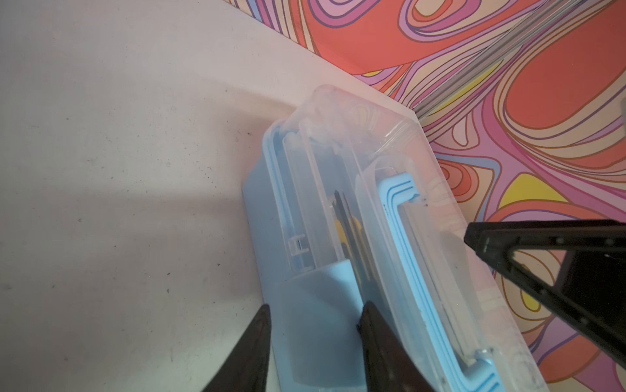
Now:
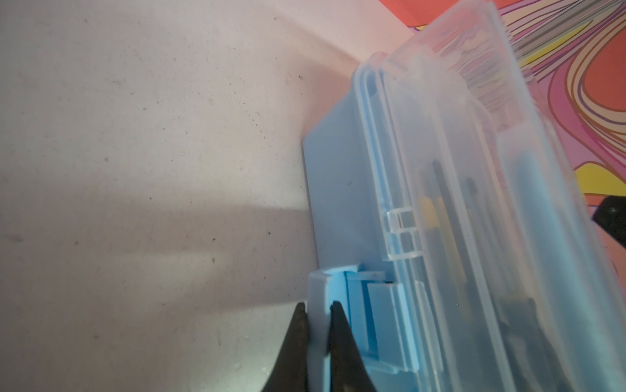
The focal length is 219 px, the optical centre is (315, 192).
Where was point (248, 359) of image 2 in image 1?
[198, 372]
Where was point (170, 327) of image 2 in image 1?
[128, 348]
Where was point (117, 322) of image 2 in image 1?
[84, 346]
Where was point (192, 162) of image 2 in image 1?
[151, 214]
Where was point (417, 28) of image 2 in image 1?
[364, 75]
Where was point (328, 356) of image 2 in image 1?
on the gripper
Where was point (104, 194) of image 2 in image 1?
[77, 247]
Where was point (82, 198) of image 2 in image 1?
[60, 251]
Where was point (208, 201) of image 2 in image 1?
[164, 243]
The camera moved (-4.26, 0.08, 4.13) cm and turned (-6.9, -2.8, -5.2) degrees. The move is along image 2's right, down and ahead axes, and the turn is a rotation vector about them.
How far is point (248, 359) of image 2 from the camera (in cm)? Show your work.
In image 1: (198, 372)
Lens distortion: small, but non-square pixels can throw off triangulation
Depth ≈ 11.9 cm
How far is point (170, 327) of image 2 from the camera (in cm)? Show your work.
In image 1: (128, 348)
Lens distortion: small, but non-square pixels can throw off triangulation
Depth ≈ 10.3 cm
